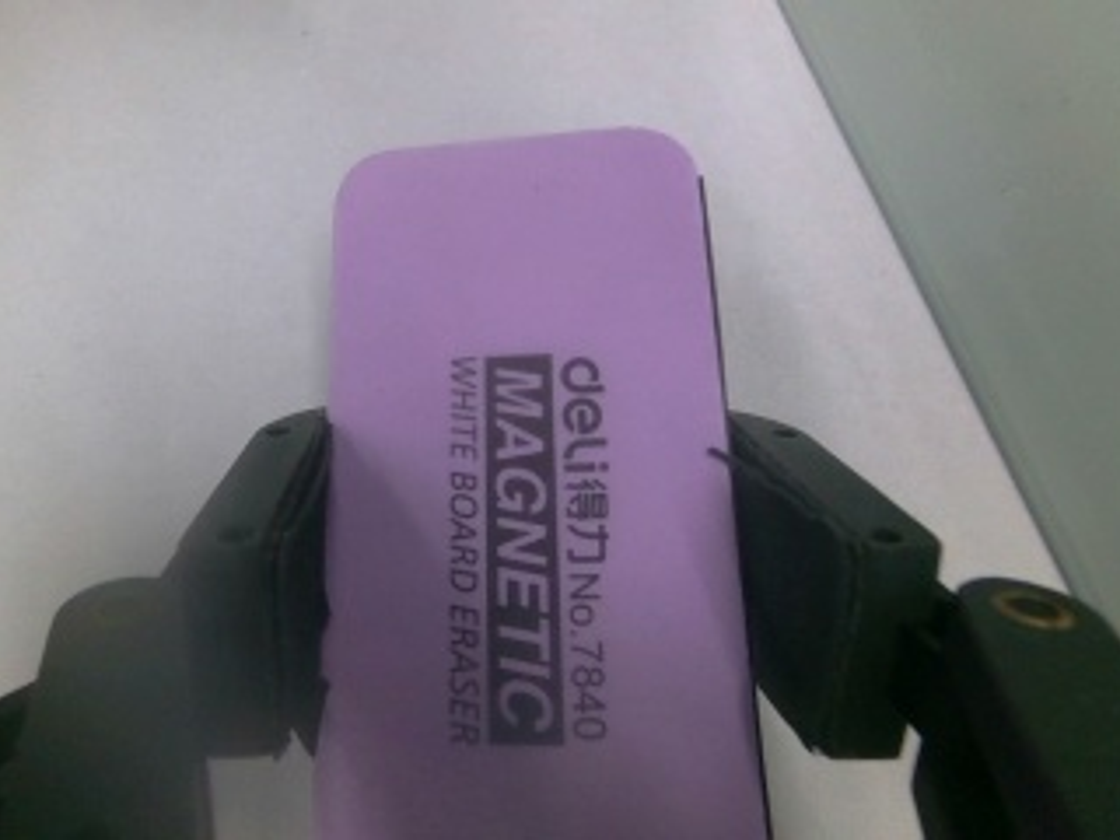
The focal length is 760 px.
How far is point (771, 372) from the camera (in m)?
0.129
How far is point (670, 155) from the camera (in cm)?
9.1
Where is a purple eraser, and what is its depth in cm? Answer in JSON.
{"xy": [540, 705], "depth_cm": 7.6}
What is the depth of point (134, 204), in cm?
14.8
